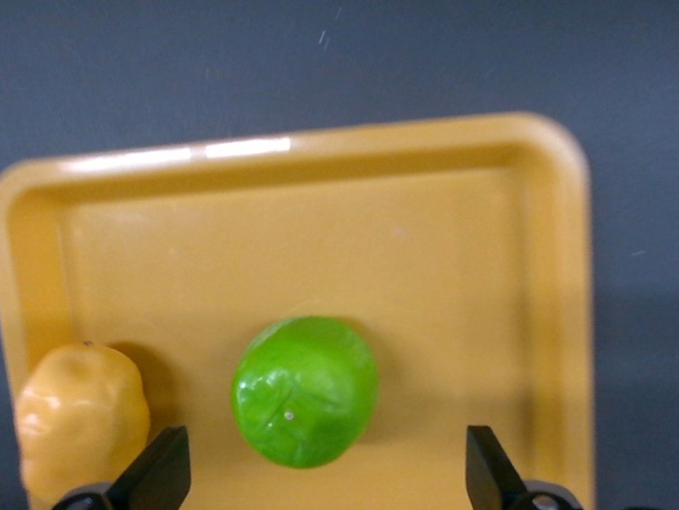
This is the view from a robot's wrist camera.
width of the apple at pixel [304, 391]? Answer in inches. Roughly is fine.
3 in.
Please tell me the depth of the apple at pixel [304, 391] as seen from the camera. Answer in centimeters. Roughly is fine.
22 cm.
